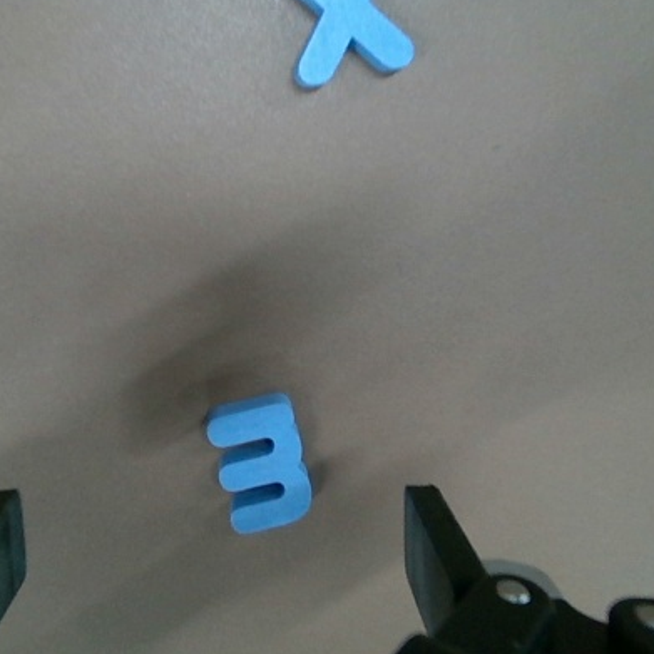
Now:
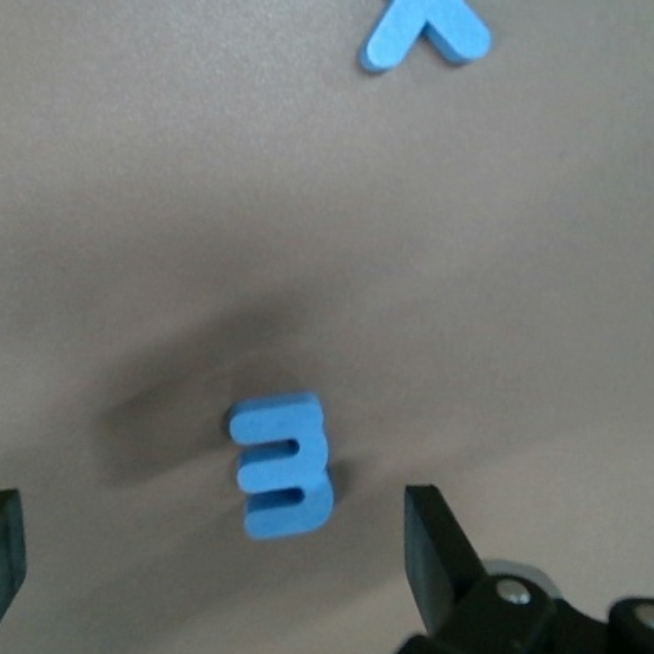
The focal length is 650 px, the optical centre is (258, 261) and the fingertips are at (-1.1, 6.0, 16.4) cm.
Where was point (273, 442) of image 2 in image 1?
[250, 443]
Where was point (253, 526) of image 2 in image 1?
[239, 522]
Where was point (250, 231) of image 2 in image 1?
[209, 247]
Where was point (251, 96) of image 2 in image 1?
[196, 122]
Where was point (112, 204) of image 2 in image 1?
[80, 231]
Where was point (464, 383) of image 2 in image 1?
[426, 373]
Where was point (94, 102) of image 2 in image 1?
[51, 140]
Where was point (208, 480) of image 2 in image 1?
[195, 481]
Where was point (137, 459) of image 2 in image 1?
[128, 465]
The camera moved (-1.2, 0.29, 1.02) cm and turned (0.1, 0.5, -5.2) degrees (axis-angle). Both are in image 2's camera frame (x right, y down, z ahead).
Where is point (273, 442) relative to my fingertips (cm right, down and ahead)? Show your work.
Same point in image 1: (250, 443)
Lens distortion: small
With the camera's turn undone = (250, 443) rotated by (-0.1, -0.5, 5.2) degrees = (228, 443)
Disparity in x = 228 − 273 = -45 px
Pixels from centre = 228 − 258 = -30 px
Depth = (focal length × move right − pixels from centre × move ahead) / disparity = (650 × (-1.2) − (-30) × 1.02) / (-45) = (-780 − (-30.6)) / (-45) = -749.4 / (-45) = 16.7 cm
Right of the camera = (x − centre x) × depth / focal length = (273 − 258) × 16.7 / 650 = 0.4 cm
Down from the camera = (y − centre y) × depth / focal length = (442 − 261) × 16.7 / 650 = 4.7 cm
From the fingertips = (right, down, depth) − fingertips = (0.4, 4.7, 16.7) − (-1.1, 6.0, 16.4) = (1.5, -1.3, 0.3) cm
Between the fingers? maybe
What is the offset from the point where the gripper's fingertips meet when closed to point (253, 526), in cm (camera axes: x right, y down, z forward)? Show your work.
Same point in image 1: (239, 522)
Lens distortion: small
With the camera's turn undone = (239, 522) rotated by (-0.1, -0.5, 5.2) degrees = (210, 520)
Disparity in x = 210 − 253 = -43 px
Pixels from centre = 210 − 258 = -48 px
Depth = (focal length × move right − pixels from centre × move ahead) / disparity = (650 × (-1.2) − (-48) × 1.02) / (-43) = (-780 − (-48.96)) / (-43) = -731.04 / (-43) = 17.0 cm
Right of the camera = (x − centre x) × depth / focal length = (253 − 258) × 17.0 / 650 = -0.1 cm
Down from the camera = (y − centre y) × depth / focal length = (526 − 261) × 17.0 / 650 = 6.9 cm
From the fingertips = (right, down, depth) − fingertips = (-0.1, 6.9, 17.0) − (-1.1, 6.0, 16.4) = (1.0, 0.9, 0.6) cm
Between the fingers? maybe
